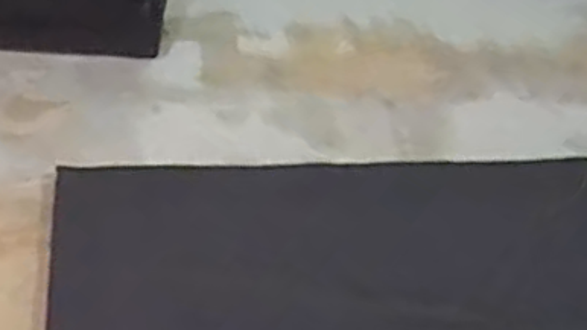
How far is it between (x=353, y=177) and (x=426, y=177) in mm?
86

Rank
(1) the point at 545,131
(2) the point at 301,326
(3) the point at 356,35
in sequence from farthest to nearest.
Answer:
(3) the point at 356,35, (1) the point at 545,131, (2) the point at 301,326

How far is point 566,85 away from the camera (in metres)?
1.19

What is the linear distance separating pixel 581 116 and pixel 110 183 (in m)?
0.62

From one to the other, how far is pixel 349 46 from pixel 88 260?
57.4 centimetres

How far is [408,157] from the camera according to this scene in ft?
3.49

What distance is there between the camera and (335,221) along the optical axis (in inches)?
38.02

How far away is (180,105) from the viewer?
3.720ft

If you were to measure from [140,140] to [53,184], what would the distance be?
0.11m

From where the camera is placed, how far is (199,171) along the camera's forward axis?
0.98 metres

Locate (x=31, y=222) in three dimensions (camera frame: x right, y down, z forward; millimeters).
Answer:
(-280, 62, 959)

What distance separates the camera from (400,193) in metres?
1.00

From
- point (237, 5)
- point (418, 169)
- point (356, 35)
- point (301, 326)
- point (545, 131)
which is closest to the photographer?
point (301, 326)

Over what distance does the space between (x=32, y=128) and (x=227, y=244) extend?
290 millimetres

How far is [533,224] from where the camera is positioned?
3.271ft

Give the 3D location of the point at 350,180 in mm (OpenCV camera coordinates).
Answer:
(64, 17, 1011)

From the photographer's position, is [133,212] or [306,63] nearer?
[133,212]

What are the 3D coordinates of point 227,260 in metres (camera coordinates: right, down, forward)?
(-0.065, 0.094, 0.889)

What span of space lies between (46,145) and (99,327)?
10.75 inches

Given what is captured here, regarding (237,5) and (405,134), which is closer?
(405,134)

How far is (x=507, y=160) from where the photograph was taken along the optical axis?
106.2cm

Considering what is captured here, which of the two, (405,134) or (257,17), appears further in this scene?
(257,17)

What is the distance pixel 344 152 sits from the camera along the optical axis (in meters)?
1.09
